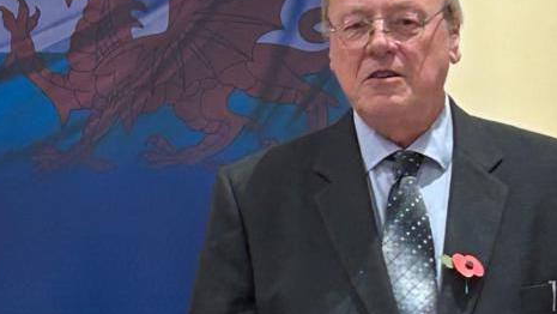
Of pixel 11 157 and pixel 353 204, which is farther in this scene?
pixel 11 157

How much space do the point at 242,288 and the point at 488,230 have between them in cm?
42

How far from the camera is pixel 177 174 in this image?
271 inches

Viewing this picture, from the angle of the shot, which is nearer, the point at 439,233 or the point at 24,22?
the point at 439,233

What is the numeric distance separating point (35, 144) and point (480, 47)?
7.08ft

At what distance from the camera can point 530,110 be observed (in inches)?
338

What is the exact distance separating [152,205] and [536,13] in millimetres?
2172

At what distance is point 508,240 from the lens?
424cm

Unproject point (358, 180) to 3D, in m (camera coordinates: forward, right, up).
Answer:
(4.40, 0.13, -0.04)

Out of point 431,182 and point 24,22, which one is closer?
point 431,182

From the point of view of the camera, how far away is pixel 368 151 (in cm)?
447

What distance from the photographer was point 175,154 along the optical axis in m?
6.88

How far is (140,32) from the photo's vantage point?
6922mm

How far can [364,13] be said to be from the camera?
4401 millimetres

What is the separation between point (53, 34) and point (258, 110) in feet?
1.84

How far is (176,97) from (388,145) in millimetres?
2484

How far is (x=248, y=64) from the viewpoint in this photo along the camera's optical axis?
6906 mm

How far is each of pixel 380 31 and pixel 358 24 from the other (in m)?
0.06

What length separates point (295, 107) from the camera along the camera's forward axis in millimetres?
6903

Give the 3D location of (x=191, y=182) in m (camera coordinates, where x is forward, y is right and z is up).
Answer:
(6.87, -0.22, -0.07)

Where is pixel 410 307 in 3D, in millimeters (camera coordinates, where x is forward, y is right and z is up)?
(4152, 204, -233)
